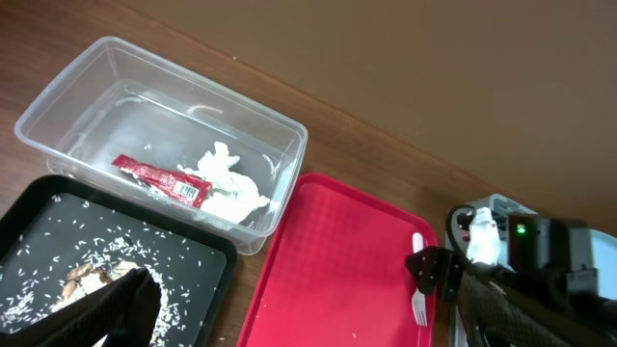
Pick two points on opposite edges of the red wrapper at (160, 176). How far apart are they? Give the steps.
Physical size ≈ 13.6 cm
Edge pixels: (116, 158), (206, 196)
Apparent size = √((206 − 116)² + (196 − 158)²) = 98 px
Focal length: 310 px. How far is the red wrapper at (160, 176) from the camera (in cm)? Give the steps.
Distance from the camera = focal length × physical size ÷ apparent size = 310 × 13.6 ÷ 98 = 43.0 cm
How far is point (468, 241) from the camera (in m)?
0.44
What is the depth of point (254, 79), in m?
0.61
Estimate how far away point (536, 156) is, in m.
0.63
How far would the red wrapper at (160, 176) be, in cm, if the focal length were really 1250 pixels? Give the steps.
Distance from the camera = focal length × physical size ÷ apparent size = 1250 × 13.6 ÷ 98 = 173.5 cm
